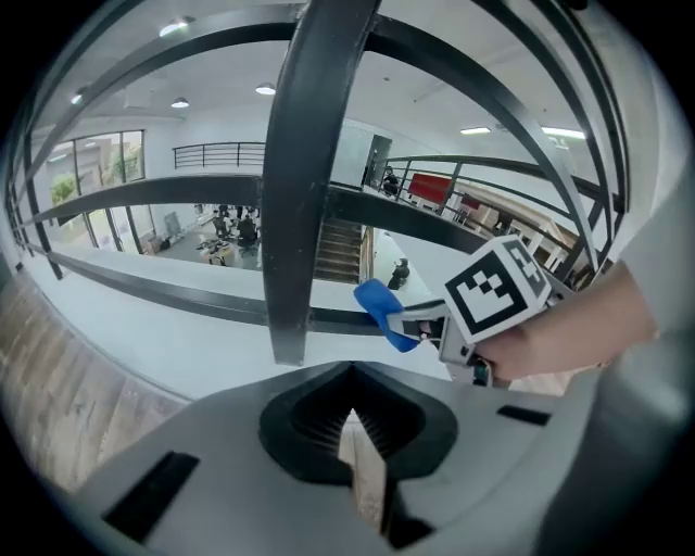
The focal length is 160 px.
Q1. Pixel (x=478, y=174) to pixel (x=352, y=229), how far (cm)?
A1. 515.1 centimeters

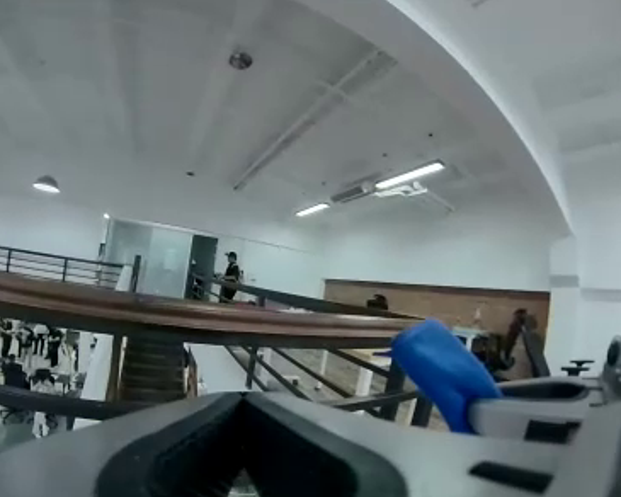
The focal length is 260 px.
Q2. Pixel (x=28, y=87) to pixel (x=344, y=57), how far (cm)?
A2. 467.0 centimeters

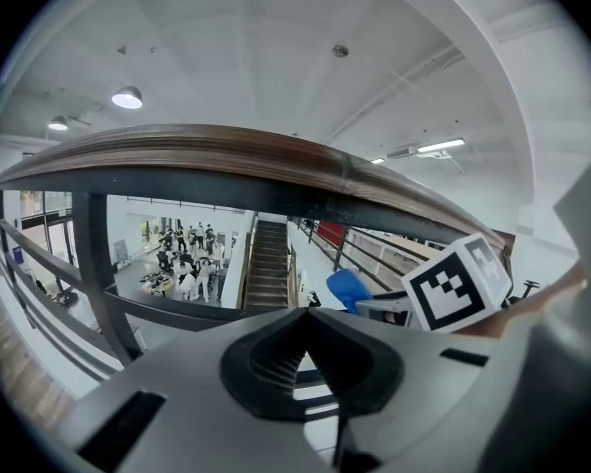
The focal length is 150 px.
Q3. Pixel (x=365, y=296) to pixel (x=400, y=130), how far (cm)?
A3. 473.3 centimeters

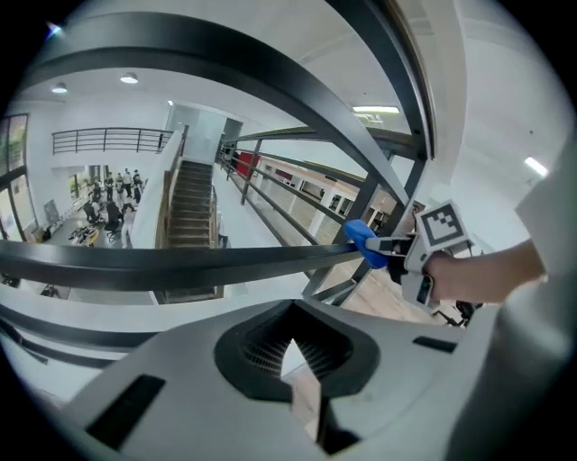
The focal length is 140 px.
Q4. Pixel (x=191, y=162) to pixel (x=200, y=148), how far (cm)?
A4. 181.6 centimeters

